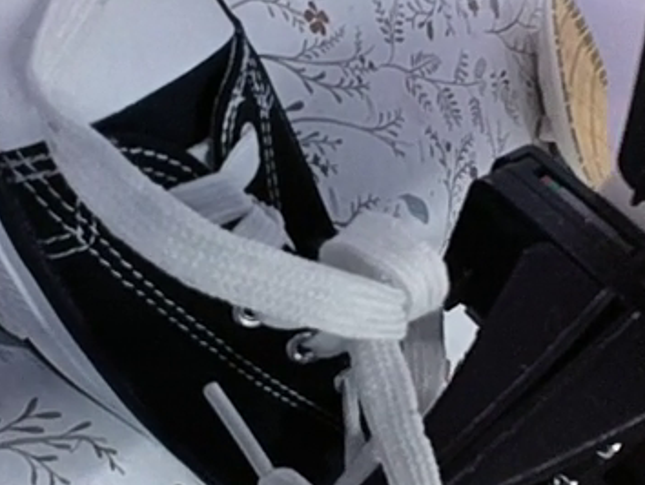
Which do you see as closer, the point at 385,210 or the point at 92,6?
the point at 92,6

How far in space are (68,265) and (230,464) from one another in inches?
2.35

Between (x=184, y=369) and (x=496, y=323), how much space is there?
6.4cm

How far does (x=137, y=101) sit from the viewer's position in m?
0.105

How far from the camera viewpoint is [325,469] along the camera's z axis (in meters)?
0.147

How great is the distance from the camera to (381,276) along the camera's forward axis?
4.03 inches

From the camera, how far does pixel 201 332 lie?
0.123 m

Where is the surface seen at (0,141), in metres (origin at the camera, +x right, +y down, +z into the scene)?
(-0.052, -0.016, 0.091)

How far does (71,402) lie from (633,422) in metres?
0.120

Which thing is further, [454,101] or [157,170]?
[454,101]

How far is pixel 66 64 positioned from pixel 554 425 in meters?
0.110

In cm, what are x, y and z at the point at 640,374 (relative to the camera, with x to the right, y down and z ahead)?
(6.5, 2.7, 11.3)

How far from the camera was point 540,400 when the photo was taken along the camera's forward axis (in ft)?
0.377

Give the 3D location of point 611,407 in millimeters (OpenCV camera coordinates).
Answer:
(57, 33, 112)

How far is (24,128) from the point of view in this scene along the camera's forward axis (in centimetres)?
9.1

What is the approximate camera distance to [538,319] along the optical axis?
123 mm

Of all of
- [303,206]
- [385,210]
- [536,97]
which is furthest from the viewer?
[536,97]

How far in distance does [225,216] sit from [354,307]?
0.113 ft

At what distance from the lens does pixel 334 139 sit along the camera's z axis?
224mm

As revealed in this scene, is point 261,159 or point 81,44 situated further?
point 261,159

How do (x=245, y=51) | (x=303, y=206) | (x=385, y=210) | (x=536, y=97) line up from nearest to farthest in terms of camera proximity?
1. (x=245, y=51)
2. (x=303, y=206)
3. (x=385, y=210)
4. (x=536, y=97)

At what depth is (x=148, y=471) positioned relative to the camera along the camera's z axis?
0.147m

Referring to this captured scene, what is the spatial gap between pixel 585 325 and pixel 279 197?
0.078 m
